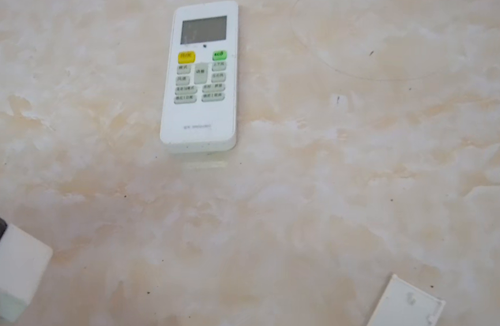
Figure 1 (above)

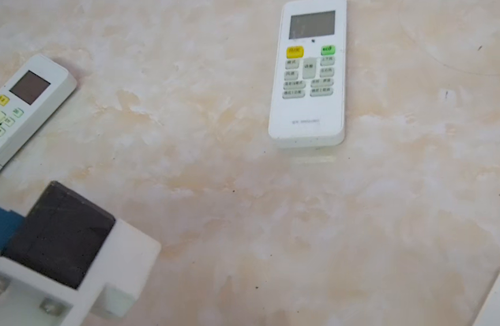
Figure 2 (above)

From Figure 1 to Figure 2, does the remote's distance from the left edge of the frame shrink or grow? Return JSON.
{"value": "grow"}
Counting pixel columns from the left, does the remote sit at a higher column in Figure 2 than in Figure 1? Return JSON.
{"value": "yes"}
